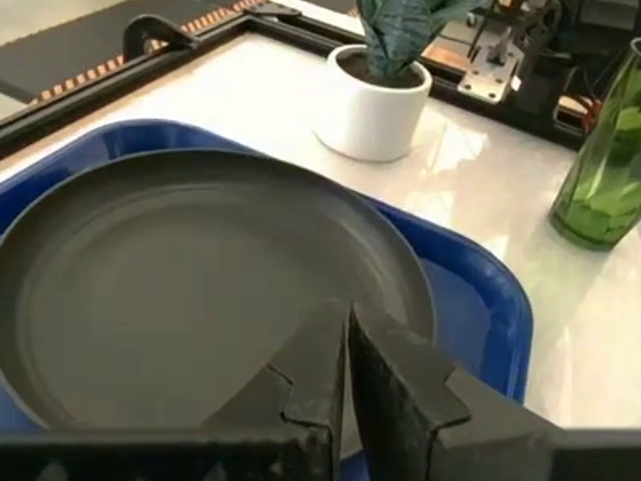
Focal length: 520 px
Roughly how far is point <330, 281> from point <63, 95> in the actual scene? (in cm) Answer: About 30 cm
How far is point <98, 363> from where the picture was taken? (in cm) Answer: About 28 cm
Can you tell how far point <596, 343> is from the camera? (in cm) Answer: About 39 cm
Is point <330, 281> more than 70 cm from where the picture was taken? Answer: Nope
Please verify whether the lens is less than 400 cm from point <56, 61>. Answer: Yep
